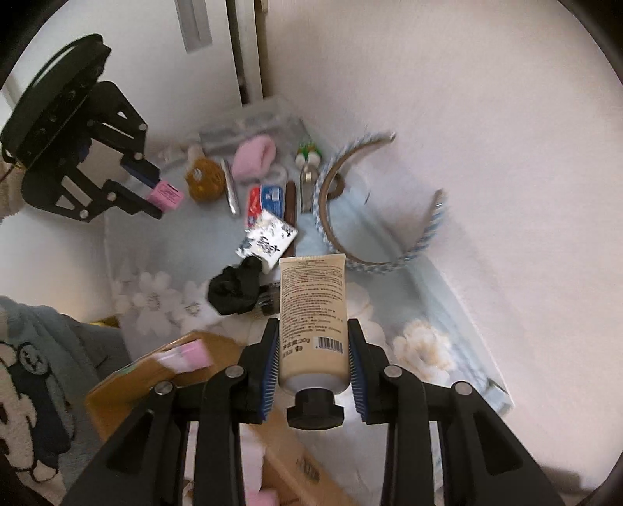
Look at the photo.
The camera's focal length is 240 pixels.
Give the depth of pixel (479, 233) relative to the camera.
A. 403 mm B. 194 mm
B.
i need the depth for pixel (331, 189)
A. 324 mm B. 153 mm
A.
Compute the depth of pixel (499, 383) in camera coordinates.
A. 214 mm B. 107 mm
A.
